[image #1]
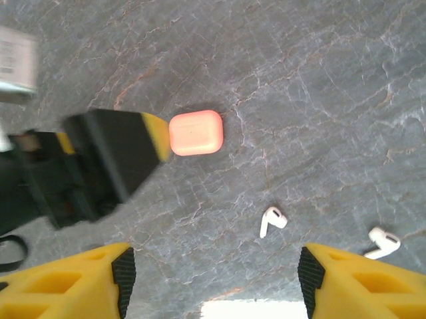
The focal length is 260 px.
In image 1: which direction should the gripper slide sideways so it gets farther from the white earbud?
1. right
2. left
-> 2
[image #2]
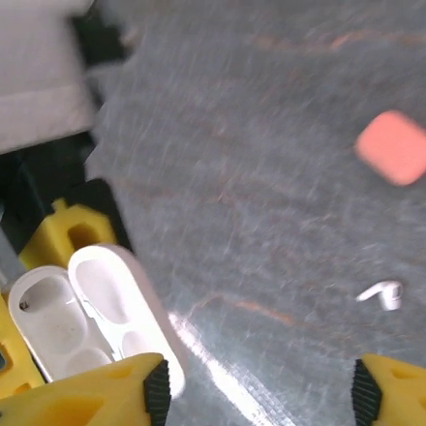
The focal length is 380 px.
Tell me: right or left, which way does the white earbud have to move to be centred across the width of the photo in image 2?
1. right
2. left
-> 2
